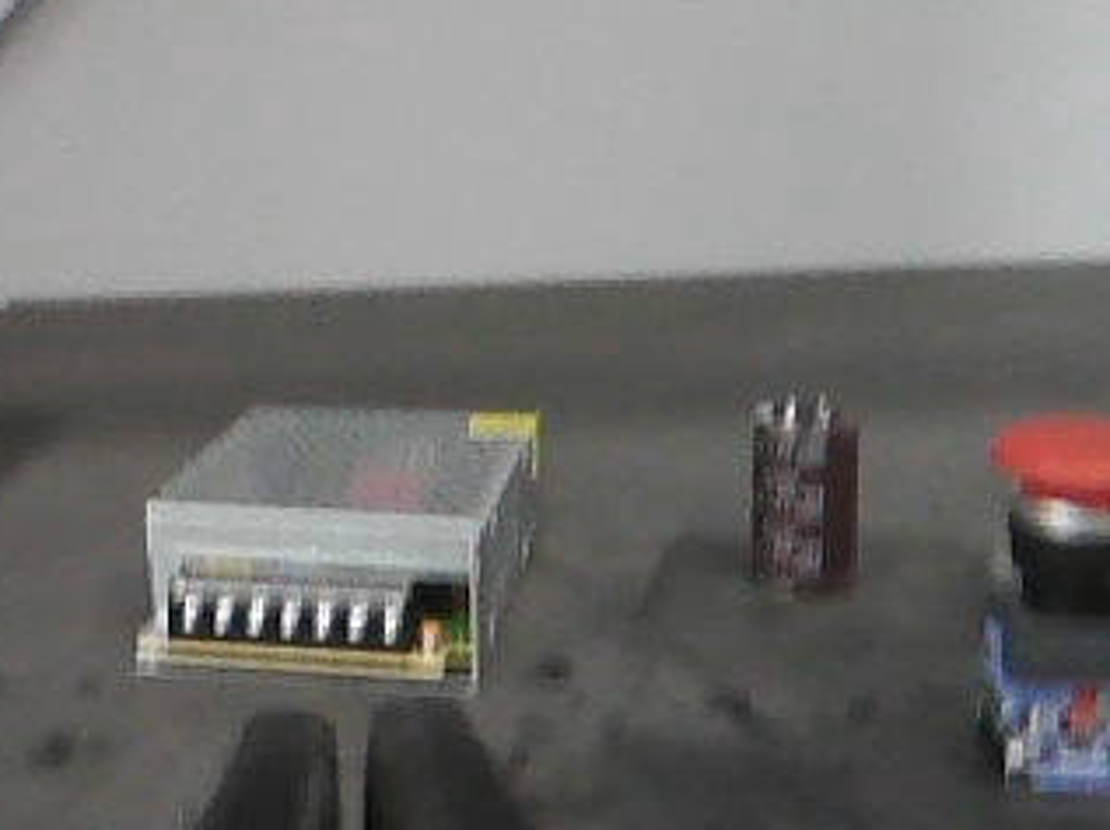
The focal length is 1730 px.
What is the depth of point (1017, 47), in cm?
95.1
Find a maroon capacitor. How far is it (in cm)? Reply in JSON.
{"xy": [803, 439], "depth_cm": 50.1}
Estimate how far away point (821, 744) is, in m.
0.422
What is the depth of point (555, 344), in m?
0.824
